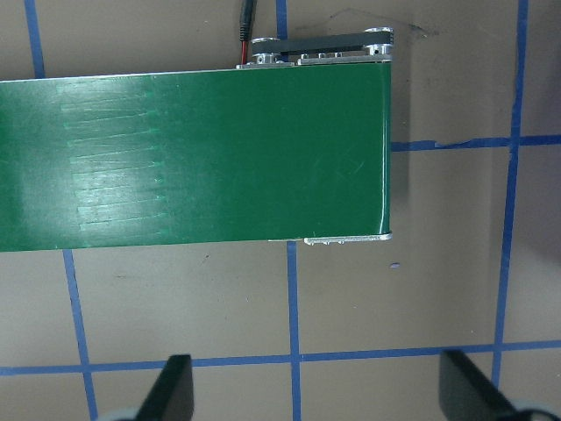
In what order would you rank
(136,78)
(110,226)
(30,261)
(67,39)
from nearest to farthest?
1. (136,78)
2. (110,226)
3. (67,39)
4. (30,261)

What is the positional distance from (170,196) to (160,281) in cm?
13.4

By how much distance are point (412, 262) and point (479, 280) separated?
0.08 meters

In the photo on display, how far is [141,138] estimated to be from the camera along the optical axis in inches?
13.89

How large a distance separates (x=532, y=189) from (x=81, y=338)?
1.744 feet

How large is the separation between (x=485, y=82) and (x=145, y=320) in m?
0.45

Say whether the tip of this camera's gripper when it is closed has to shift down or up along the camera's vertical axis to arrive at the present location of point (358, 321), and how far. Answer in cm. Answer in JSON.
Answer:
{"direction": "down", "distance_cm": 7.1}

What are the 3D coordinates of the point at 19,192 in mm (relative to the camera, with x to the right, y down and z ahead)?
(-236, -14, 359)

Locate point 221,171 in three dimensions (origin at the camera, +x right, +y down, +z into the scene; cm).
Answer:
(-5.7, -3.2, 35.9)

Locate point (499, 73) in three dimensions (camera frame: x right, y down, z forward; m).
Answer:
(0.218, -0.138, 0.412)

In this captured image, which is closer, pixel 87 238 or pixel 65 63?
pixel 87 238

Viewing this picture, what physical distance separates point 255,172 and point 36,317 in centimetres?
31.5

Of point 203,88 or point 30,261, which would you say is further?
point 30,261

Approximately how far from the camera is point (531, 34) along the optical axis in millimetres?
405

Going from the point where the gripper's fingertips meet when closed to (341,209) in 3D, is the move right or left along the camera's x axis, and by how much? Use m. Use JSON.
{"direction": "right", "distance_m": 0.040}

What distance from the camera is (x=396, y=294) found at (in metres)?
0.46

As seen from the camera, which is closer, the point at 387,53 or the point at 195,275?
the point at 387,53

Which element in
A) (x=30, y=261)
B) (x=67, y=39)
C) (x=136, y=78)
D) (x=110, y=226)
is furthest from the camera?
(x=30, y=261)

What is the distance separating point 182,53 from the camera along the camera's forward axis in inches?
15.79

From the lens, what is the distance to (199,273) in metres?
0.45

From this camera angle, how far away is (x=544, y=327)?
18.70 inches

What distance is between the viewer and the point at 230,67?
0.41m

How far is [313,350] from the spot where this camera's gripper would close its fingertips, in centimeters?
33.3

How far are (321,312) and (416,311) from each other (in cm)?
11.0

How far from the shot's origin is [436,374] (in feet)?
1.59

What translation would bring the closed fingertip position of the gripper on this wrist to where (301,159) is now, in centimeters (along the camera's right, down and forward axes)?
(0.3, -10.3, 19.9)

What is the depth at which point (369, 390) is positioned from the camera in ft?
1.60
